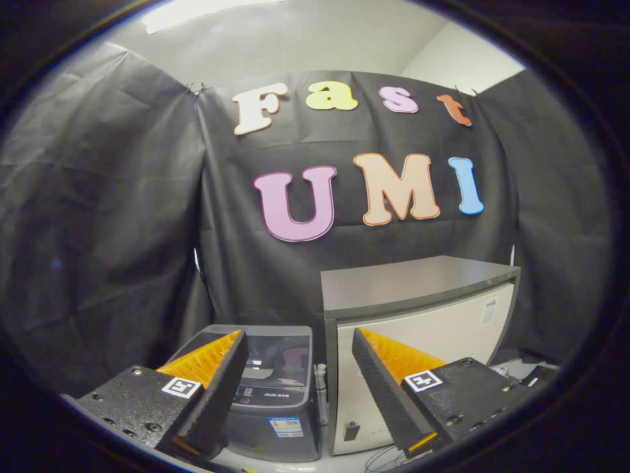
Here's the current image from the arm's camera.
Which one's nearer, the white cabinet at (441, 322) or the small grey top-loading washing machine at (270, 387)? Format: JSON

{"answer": "white cabinet"}

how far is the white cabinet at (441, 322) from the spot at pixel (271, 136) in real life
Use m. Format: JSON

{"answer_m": 0.770}

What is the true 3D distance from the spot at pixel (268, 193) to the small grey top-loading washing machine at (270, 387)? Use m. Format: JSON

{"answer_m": 0.625}

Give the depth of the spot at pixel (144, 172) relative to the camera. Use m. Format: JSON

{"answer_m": 0.479}

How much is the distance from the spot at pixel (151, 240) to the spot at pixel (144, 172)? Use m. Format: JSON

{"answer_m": 0.249}

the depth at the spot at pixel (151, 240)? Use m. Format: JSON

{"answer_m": 0.487}

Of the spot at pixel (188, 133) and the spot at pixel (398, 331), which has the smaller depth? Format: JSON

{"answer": "spot at pixel (398, 331)"}

